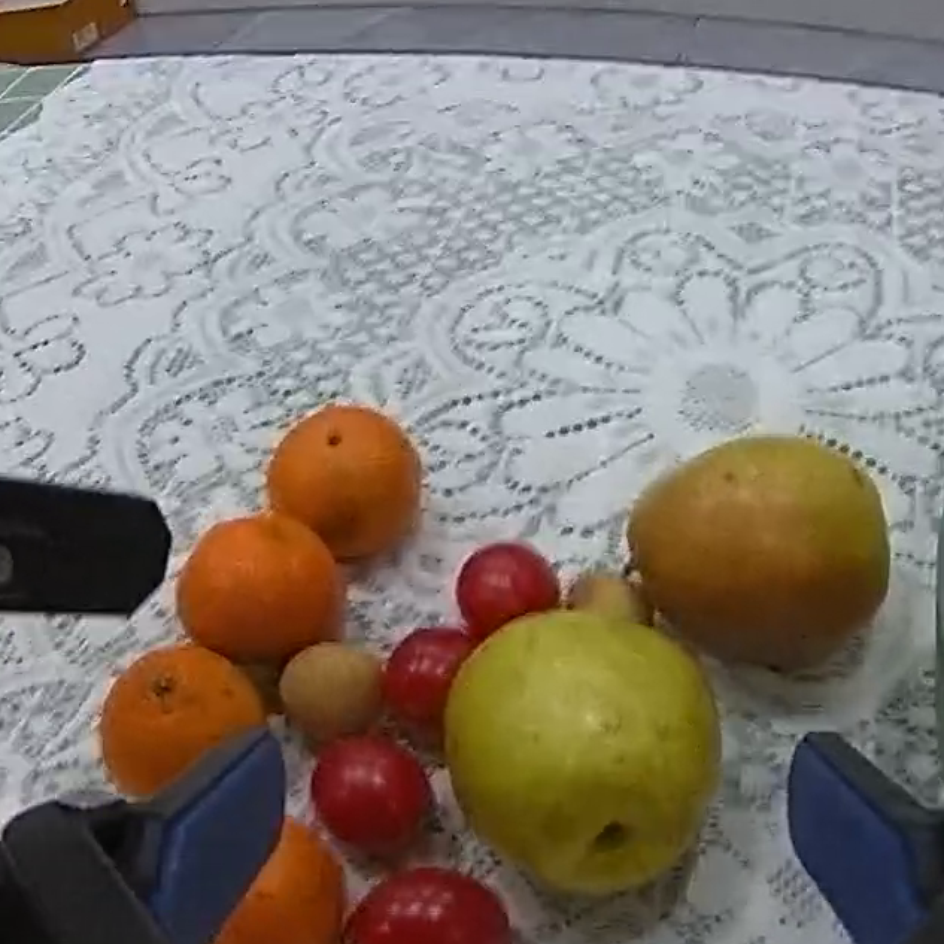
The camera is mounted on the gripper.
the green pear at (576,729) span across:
6.1 cm.
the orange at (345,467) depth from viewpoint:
32.2 cm.
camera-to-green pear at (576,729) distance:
23.1 cm.
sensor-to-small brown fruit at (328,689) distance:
28.4 cm.
